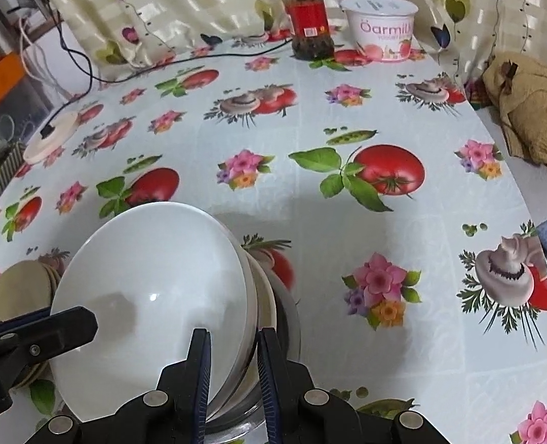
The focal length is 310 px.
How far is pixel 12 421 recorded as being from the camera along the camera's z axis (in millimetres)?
181

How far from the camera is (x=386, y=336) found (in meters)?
0.189

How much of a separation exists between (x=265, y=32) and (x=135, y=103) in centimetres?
28.3

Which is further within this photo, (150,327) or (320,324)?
(320,324)

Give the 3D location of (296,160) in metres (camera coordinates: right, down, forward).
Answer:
(0.023, -0.060, 0.302)

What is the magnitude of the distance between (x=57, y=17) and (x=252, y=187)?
64.3 cm

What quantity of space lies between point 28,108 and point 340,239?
31.15 inches

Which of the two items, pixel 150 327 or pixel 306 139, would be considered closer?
pixel 150 327

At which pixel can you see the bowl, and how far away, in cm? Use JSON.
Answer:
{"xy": [154, 298], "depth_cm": 16.4}

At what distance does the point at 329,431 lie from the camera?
6.1 centimetres

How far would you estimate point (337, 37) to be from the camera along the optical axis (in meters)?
0.480

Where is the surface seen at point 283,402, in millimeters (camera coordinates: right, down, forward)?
(4, 48, 74)

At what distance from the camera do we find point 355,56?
42.3 cm

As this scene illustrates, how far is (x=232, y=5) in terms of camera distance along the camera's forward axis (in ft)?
1.567

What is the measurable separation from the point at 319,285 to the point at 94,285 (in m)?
0.151

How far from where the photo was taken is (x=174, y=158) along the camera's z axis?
0.346m

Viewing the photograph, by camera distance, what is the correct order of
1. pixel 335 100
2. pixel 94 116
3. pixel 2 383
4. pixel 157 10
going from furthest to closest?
pixel 94 116 > pixel 157 10 > pixel 335 100 > pixel 2 383

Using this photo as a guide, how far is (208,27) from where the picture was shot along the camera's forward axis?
0.511 metres
